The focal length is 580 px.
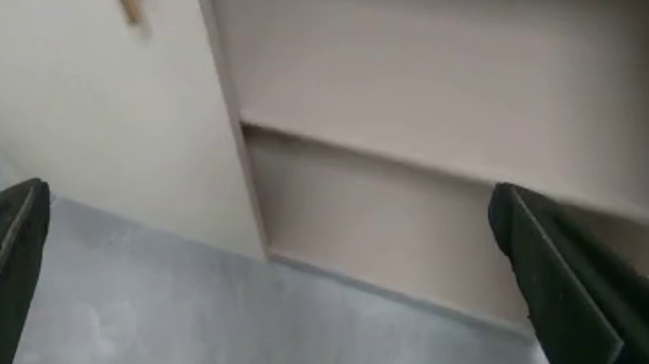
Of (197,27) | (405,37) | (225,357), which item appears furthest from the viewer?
(225,357)

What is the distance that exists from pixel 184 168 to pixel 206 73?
177 millimetres

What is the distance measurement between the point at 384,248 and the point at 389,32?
28.5 centimetres

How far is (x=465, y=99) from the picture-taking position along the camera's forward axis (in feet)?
1.802

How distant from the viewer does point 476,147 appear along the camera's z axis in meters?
0.523

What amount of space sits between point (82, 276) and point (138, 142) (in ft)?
1.288

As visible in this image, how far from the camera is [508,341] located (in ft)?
2.666

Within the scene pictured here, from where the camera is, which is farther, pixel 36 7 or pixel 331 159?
pixel 331 159

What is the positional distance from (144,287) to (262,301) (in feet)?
0.626

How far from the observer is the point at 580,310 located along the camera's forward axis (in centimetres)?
9.7

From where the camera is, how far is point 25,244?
3.89 inches

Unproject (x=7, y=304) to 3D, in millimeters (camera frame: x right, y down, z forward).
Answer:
(-53, 21, 90)

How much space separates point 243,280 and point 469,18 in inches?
19.14

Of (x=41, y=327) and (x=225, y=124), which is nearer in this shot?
(x=225, y=124)

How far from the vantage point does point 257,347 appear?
2.685ft

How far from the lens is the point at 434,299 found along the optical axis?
0.724 m

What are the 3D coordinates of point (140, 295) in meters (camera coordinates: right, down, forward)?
(-0.287, 0.178, 0.867)

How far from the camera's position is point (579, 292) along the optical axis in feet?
0.323

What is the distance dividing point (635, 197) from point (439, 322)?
391 millimetres

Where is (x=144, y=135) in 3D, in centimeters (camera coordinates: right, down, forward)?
(-19.0, -5.0, 59.2)

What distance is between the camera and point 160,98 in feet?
1.718

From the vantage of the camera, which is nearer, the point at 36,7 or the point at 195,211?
the point at 36,7

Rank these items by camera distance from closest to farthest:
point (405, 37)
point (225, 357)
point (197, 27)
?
point (197, 27)
point (405, 37)
point (225, 357)
